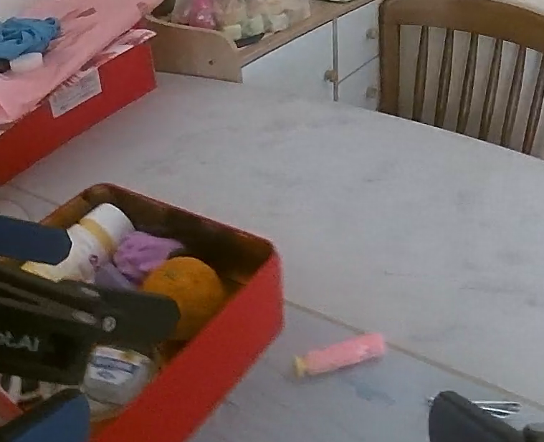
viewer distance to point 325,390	31.9 centimetres
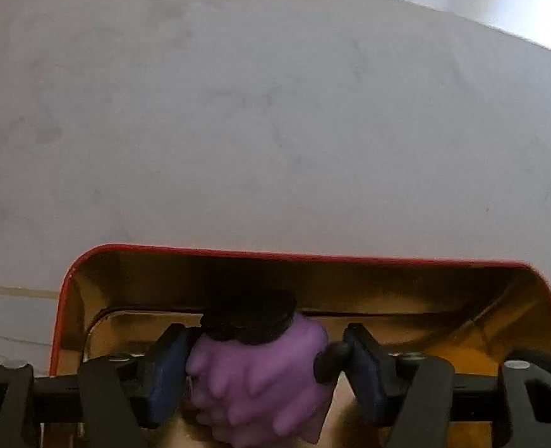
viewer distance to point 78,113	25.0 centimetres
